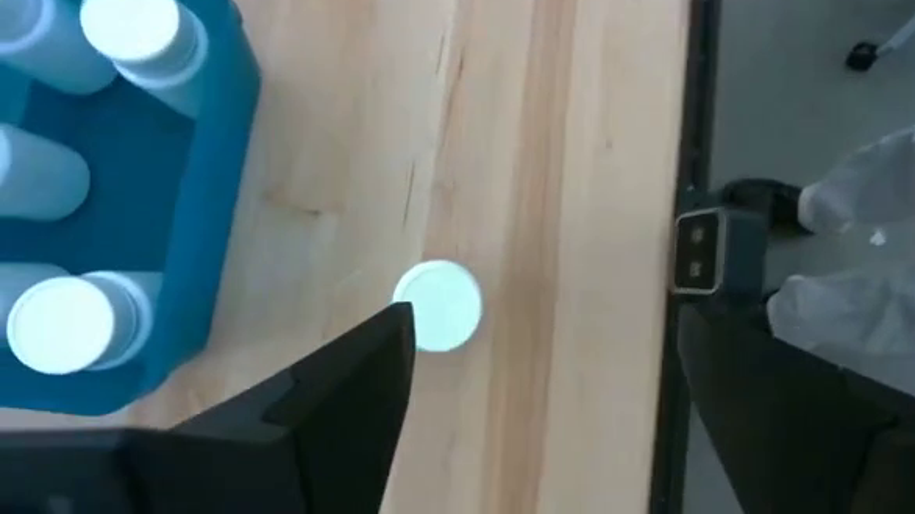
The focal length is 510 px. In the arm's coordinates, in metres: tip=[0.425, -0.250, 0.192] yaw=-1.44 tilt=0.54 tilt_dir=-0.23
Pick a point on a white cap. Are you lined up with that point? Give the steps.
White cap: at (439, 286)
Going straight down, the gripper lands at: (478, 322)
Offset right in the image ≈ -0.015 m
Offset up in the image ≈ 0.014 m
Image right, in the arm's axes = (cos(yaw), sin(yaw)) = (cos(-1.44), sin(-1.44)) = (0.130, -0.991)
Image up, in the arm's axes = (-sin(yaw), cos(yaw)) = (0.991, 0.130)
Move = offset right × image right + offset up × image up = -0.015 × (0.130, -0.991) + 0.014 × (0.991, 0.130) = (0.012, 0.017) m
Target = tip + move = (0.425, -0.250) + (0.012, 0.017) = (0.437, -0.233) m
Length of the move = √(0.012² + 0.017²) = 0.021 m
Lined up (within 0.02 m)? 0.021 ≥ 0.02, so no
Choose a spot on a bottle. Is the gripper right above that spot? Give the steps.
Bottle: at (47, 50)
Going straight down, the gripper lands at: (478, 322)
Offset right in the image ≈ -0.183 m
Offset up in the image ≈ 0.116 m
Image right, in the arm's axes = (cos(yaw), sin(yaw)) = (cos(-1.44), sin(-1.44)) = (0.130, -0.991)
Image up, in the arm's axes = (-sin(yaw), cos(yaw)) = (0.991, 0.130)
Move = offset right × image right + offset up × image up = -0.183 × (0.130, -0.991) + 0.116 × (0.991, 0.130) = (0.091, 0.196) m
Target = tip + move = (0.425, -0.250) + (0.091, 0.196) = (0.516, -0.054) m
Length of the move = √(0.091² + 0.196²) = 0.216 m
Lined up (within 0.02 m)? 0.216 ≥ 0.02, so no
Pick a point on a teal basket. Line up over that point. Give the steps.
Teal basket: at (150, 224)
Going straight down, the gripper lands at: (478, 322)
Offset right in the image ≈ -0.157 m
Offset up in the image ≈ 0.049 m
Image right, in the arm's axes = (cos(yaw), sin(yaw)) = (cos(-1.44), sin(-1.44)) = (0.130, -0.991)
Image up, in the arm's axes = (-sin(yaw), cos(yaw)) = (0.991, 0.130)
Move = offset right × image right + offset up × image up = -0.157 × (0.130, -0.991) + 0.049 × (0.991, 0.130) = (0.028, 0.162) m
Target = tip + move = (0.425, -0.250) + (0.028, 0.162) = (0.453, -0.088) m
Length of the move = √(0.028² + 0.162²) = 0.164 m
Lined up to begin with (within 0.02 m)? 0.164 ≥ 0.02, so no
